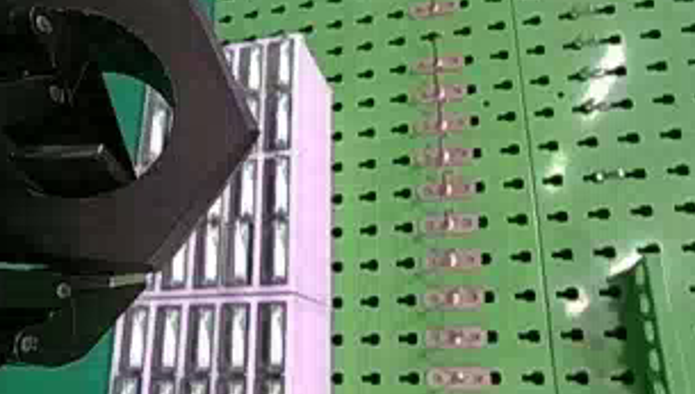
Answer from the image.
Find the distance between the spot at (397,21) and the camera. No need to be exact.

778 millimetres

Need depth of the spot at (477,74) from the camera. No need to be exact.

717 millimetres

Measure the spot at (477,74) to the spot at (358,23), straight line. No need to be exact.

218 millimetres

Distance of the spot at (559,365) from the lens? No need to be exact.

572 millimetres

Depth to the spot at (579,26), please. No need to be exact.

702 millimetres

